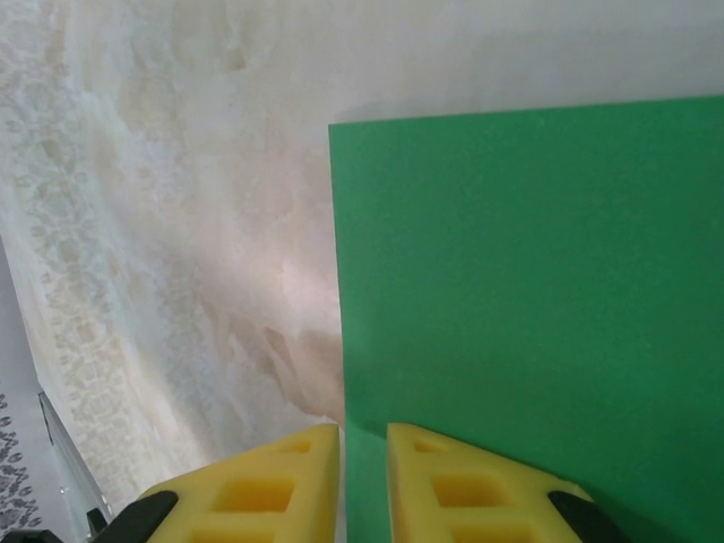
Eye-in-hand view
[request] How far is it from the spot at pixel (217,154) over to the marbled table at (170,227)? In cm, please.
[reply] 4.5cm
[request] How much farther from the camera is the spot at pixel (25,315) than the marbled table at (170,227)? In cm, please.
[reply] 32.2cm
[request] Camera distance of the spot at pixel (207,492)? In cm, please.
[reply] 6.4cm
